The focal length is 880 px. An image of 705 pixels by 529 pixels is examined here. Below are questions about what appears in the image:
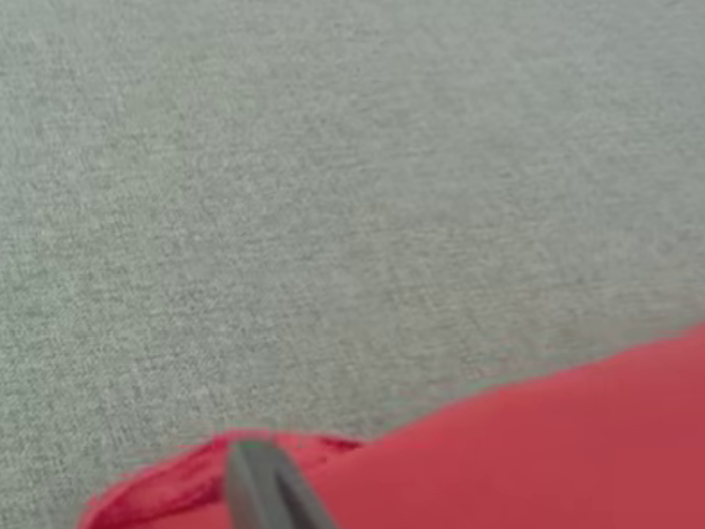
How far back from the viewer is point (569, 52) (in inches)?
12.37

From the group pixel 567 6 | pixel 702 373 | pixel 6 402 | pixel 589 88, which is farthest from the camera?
pixel 567 6

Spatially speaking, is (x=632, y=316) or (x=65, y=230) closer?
(x=65, y=230)

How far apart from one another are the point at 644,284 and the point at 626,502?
0.256ft

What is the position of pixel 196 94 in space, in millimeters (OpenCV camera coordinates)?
(-40, -45, 238)

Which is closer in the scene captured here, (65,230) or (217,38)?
(65,230)

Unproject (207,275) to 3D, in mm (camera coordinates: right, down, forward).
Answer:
(-31, 1, 197)

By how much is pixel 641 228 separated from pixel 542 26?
8.7 cm

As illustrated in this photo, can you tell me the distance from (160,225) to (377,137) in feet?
0.235

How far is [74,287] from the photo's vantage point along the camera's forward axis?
18.1 cm

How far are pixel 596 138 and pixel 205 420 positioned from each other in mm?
158

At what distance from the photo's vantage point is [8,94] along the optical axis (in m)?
0.214

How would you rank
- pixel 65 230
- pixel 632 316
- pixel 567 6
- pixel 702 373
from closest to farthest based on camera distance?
pixel 65 230 → pixel 702 373 → pixel 632 316 → pixel 567 6

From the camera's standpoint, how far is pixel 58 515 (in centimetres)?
14.7

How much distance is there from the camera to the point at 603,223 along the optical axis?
0.854ft

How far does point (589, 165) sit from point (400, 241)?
7.1 centimetres

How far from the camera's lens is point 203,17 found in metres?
0.264

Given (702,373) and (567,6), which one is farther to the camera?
(567,6)

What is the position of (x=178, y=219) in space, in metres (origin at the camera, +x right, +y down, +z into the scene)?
(-0.039, -0.011, 0.205)

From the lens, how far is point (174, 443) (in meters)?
0.167

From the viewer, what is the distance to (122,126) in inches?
8.66

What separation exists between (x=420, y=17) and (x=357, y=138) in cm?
6.9

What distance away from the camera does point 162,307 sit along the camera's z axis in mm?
187
